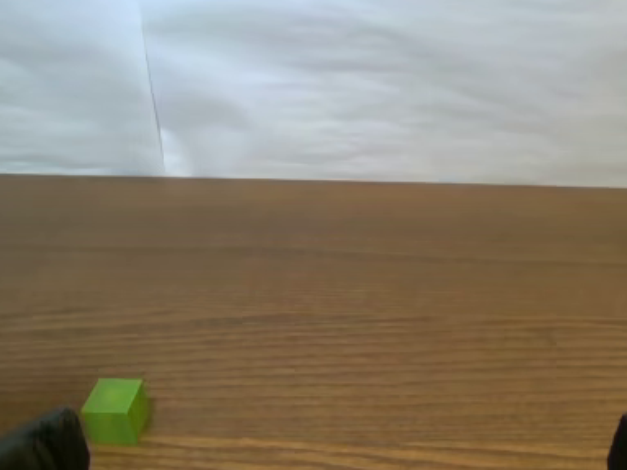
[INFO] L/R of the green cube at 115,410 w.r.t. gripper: left
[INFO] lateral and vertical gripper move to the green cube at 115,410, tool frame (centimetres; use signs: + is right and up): -13.3, -13.7
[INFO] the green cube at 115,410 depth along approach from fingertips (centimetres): 15.5
